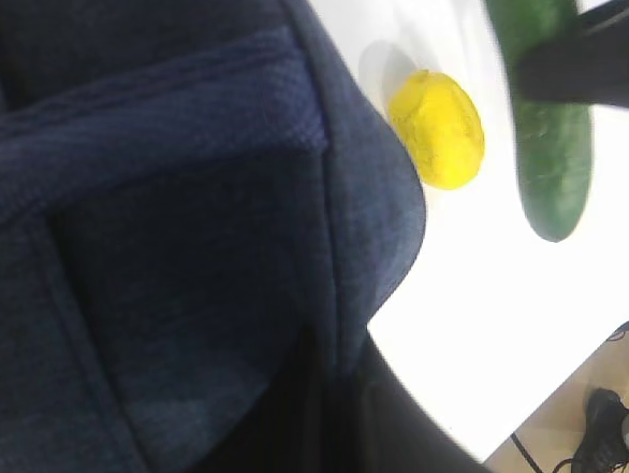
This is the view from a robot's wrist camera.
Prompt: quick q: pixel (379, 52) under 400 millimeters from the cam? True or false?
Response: true

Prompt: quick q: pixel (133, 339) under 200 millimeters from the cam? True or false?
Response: true

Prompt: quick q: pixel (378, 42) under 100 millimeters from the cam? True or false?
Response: false

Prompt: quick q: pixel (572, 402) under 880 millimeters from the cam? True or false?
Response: false

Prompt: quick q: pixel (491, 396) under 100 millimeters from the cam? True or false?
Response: false

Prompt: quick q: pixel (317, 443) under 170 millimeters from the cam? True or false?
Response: true

